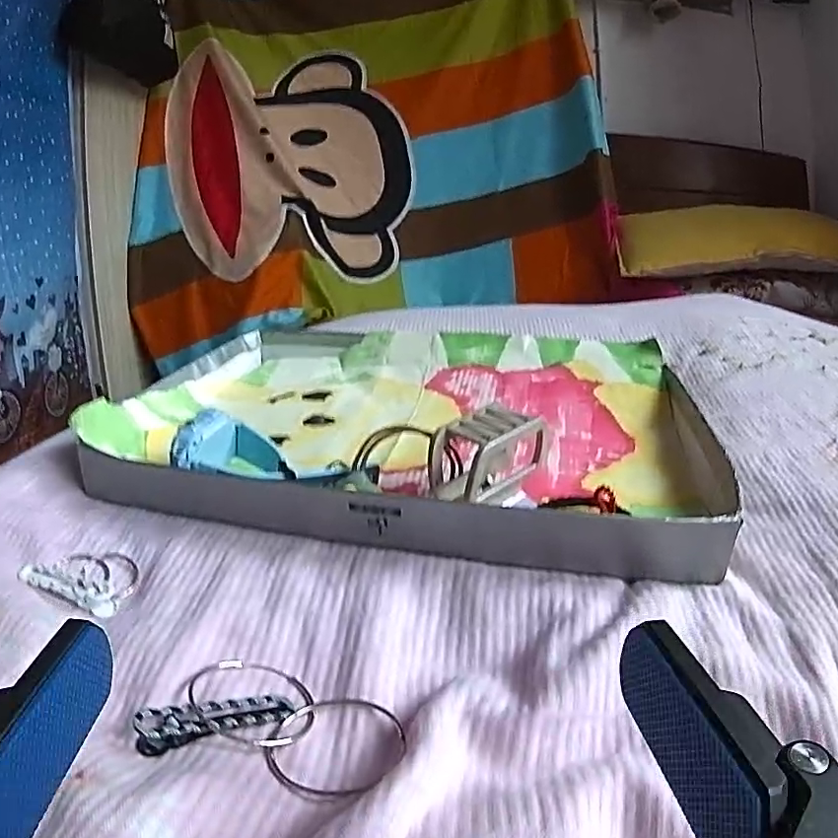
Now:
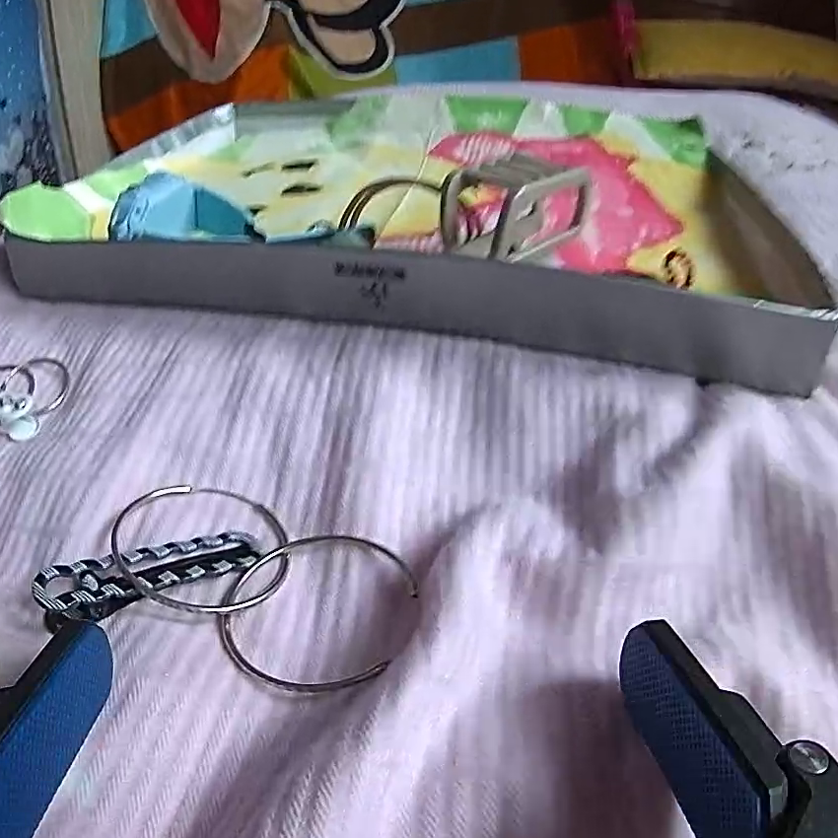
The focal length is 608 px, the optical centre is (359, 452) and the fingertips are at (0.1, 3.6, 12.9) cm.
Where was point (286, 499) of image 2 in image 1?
[312, 673]
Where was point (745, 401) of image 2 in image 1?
[660, 593]
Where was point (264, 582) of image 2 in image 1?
[297, 728]
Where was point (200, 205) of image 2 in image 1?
[240, 438]
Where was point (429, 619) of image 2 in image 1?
[412, 751]
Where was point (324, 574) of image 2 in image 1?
[339, 724]
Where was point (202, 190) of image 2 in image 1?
[242, 426]
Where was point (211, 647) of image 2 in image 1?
[261, 767]
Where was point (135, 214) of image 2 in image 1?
[192, 446]
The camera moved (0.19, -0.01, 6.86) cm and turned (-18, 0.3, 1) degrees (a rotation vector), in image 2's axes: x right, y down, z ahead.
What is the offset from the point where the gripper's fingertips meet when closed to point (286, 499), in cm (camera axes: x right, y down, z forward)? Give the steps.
In image 1: (312, 673)
Lens distortion: small
Corrected for the turn = (312, 673) rotated by (18, -0.3, -1) degrees = (314, 474)
Shift in x = 314 - 286 = 28 px
Pixels from centre = 314 - 359 = -45 px
Depth = (focal length * move right - pixels from centre * move ahead) / shift = (608 * 0.19 - (-45) * 6.86) / 28 = (115.52 - (-308.7)) / 28 = 424.22 / 28 = 15.2 cm
Right of the camera = (x - centre x) * depth / focal length = (286 - 359) * 15.2 / 608 = -1.8 cm
Down from the camera = (y - centre y) * depth / focal length = (499 - 452) * 15.2 / 608 = 1.2 cm
From the fingertips = (right, down, depth) - fingertips = (-1.8, 1.2, 15.2) - (0.1, 3.6, 12.9) = (-1.9, -2.4, 2.3) cm
Is that point where the fingertips would close? no
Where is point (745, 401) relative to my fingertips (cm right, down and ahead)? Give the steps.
In image 1: (660, 593)
Lens distortion: too large to triangulate
Depth by eye ≈ 16.1 cm
Right of the camera ≈ 12.0 cm
Down from the camera ≈ -1.6 cm
From the fingertips = (right, down, depth) - fingertips = (12.0, -1.6, 16.1) - (0.1, 3.6, 12.9) = (11.9, -5.2, 3.2) cm
Is that point where the fingertips would close? no
